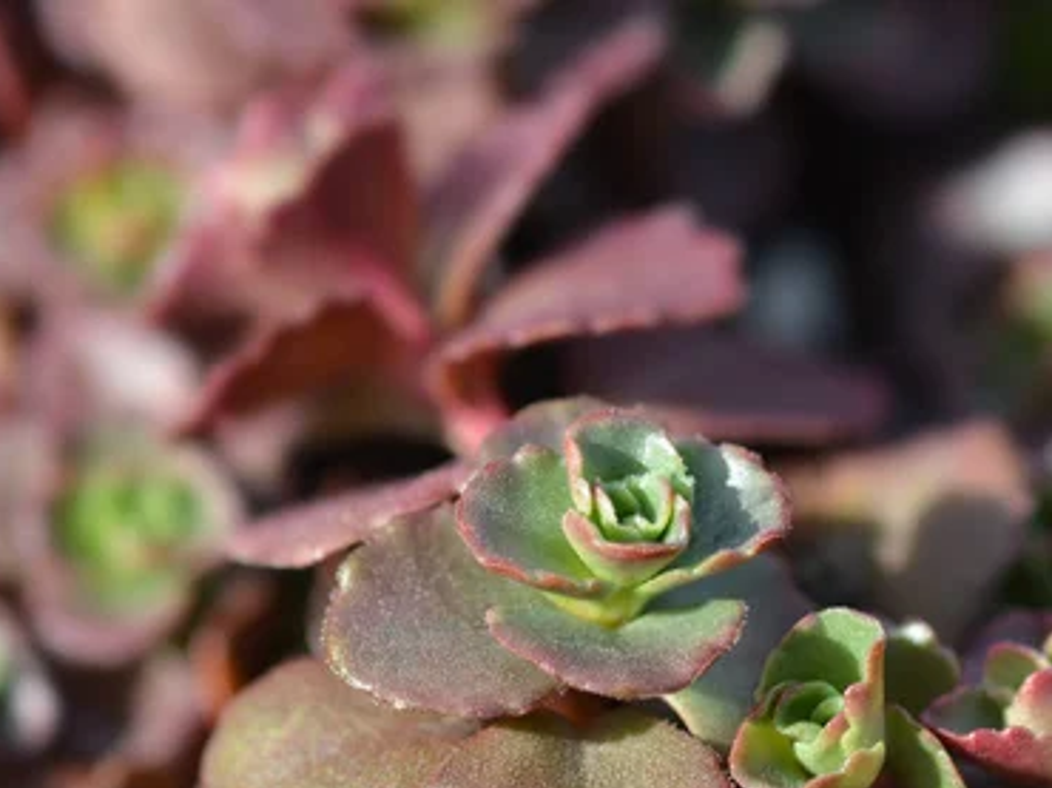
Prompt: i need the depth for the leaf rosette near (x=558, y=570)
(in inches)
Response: 5.5 inches

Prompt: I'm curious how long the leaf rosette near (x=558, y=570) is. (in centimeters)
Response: 2.4 centimeters

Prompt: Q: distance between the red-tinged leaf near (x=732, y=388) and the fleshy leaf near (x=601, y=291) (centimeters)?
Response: 1.8 centimeters

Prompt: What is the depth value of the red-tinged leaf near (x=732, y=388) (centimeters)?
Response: 18.2 centimeters

